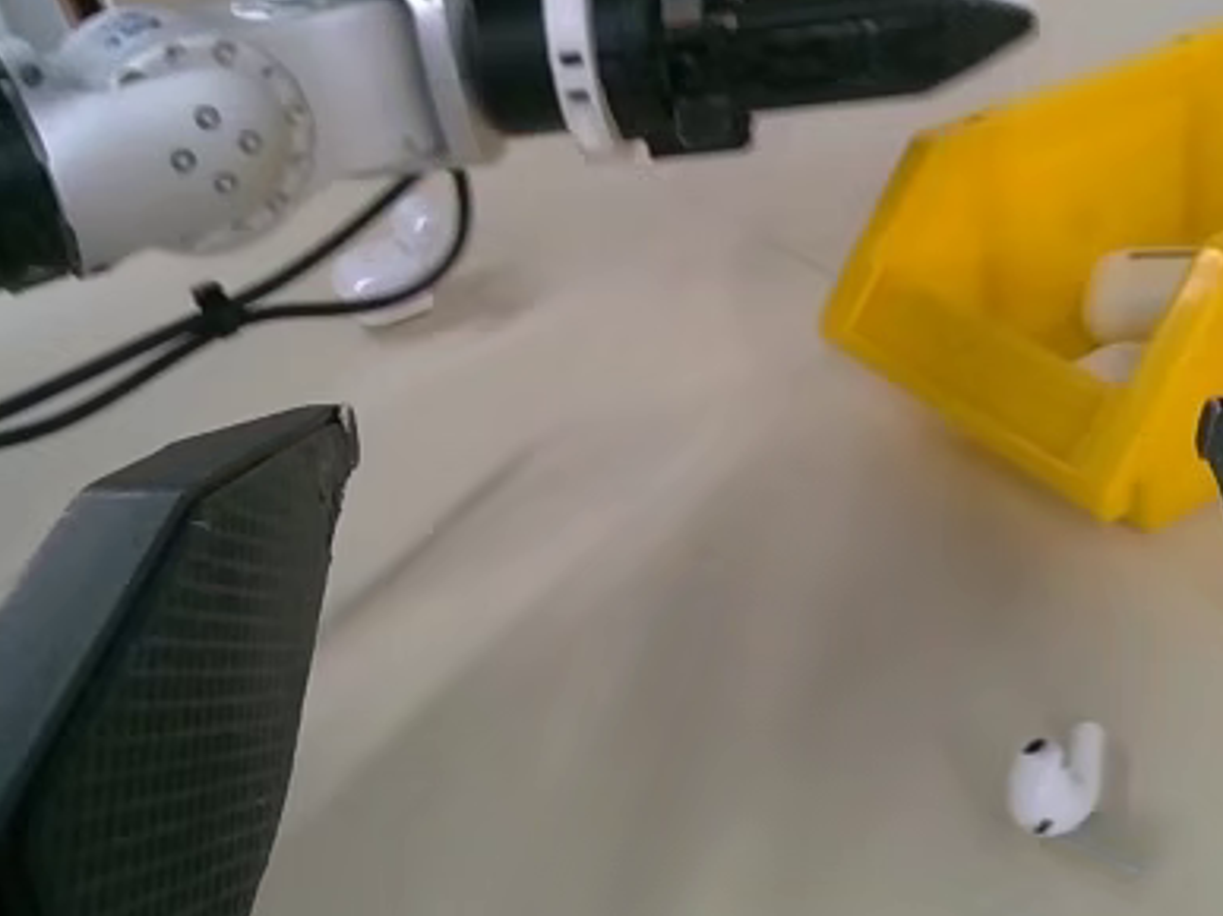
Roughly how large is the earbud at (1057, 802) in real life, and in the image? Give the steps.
True size ~ 1.7 cm
Edge pixels: (1057, 743), (1057, 835)
Apparent size = 835 - 743 = 92 px
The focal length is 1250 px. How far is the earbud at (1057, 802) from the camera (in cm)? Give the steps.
Depth = focal length * true size / apparent size = 1250 * 1.7 / 92 = 23.1 cm
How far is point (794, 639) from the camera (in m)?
0.300
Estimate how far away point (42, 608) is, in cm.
6.8
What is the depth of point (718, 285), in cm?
47.2
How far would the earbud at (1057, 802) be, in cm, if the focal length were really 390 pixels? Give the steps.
Depth = focal length * true size / apparent size = 390 * 1.7 / 92 = 7.2 cm
